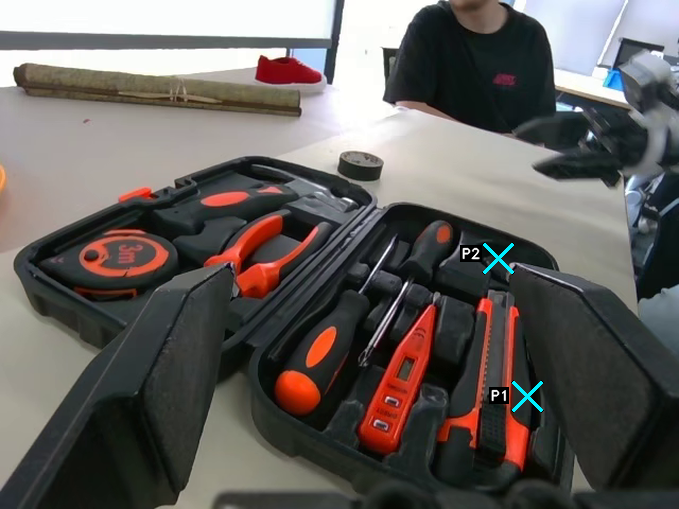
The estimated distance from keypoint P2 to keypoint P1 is 0.151 m.
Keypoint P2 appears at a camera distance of 0.337 m.
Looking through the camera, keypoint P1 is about 0.207 m away.
